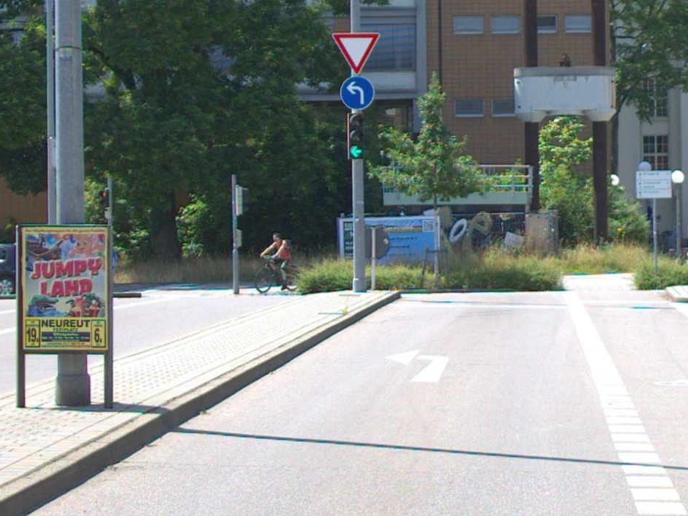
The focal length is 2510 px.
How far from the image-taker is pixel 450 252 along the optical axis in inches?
2844

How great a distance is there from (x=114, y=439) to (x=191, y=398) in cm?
325

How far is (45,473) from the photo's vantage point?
530 inches

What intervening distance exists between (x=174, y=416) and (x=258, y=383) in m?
3.96

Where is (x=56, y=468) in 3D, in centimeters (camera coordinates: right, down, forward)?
(-157, 114, 1382)

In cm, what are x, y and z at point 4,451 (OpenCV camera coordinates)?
(-197, 112, 1471)

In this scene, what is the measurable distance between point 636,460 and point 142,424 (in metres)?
3.25

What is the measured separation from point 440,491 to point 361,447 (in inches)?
104

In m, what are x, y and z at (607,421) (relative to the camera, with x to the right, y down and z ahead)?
(1.97, 1.22, 18.71)

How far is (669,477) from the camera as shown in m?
14.8

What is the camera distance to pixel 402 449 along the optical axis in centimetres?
1638

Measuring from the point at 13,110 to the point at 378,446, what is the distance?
64.5m

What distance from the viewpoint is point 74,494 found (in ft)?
43.5

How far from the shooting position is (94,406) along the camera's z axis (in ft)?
57.7

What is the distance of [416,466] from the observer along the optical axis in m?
15.4

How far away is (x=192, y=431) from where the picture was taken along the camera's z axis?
1730 centimetres

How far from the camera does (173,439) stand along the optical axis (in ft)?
54.4
